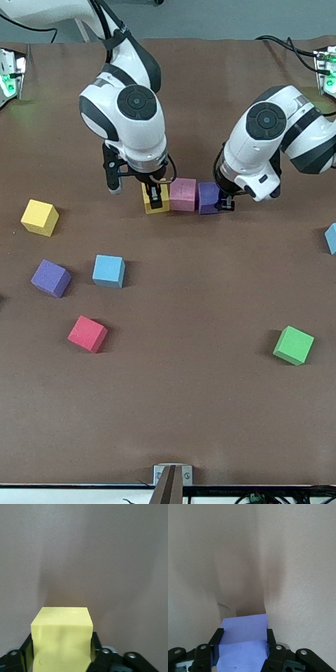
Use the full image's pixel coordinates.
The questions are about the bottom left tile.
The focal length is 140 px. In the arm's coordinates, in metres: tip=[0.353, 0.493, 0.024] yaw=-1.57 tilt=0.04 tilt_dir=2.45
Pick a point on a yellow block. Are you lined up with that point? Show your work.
Yellow block: pixel (61, 626)
Where the gripper would land: (63, 637)
Gap right in the picture ≈ 0.002 m
Gap up in the picture ≈ 0.029 m
Picture right, in the arm's axes = (cos(yaw), sin(yaw)) = (cos(-1.57), sin(-1.57)) = (0.001, -1.000)
Picture up, in the arm's axes = (-sin(yaw), cos(yaw)) = (1.000, 0.001)
Move = gap right * picture right + gap up * picture up = 0.002 * (0.001, -1.000) + 0.029 * (1.000, 0.001) = (0.029, -0.002) m
Goal = tip + move = (0.353, 0.493) + (0.029, -0.002) = (0.382, 0.491) m
Distance to move = sqrt(0.029^2 + (-0.002)^2) = 0.029 m
Lined up (within 0.02 m)? 0.029 >= 0.02, so no
